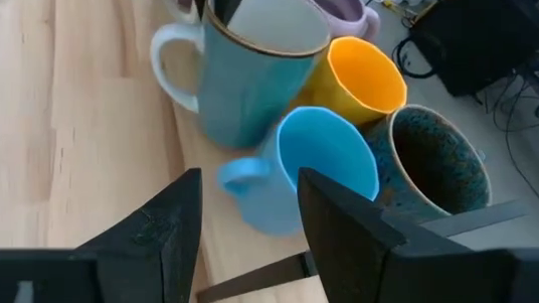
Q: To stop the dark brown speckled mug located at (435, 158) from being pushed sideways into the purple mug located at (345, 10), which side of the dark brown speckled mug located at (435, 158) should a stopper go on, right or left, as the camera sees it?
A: left
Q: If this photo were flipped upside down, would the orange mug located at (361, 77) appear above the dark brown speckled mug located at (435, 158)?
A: no
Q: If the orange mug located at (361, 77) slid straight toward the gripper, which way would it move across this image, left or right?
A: left
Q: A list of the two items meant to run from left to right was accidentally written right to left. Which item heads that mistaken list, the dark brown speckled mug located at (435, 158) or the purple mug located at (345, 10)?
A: the dark brown speckled mug
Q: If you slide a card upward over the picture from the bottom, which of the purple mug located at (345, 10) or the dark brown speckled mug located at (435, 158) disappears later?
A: the purple mug
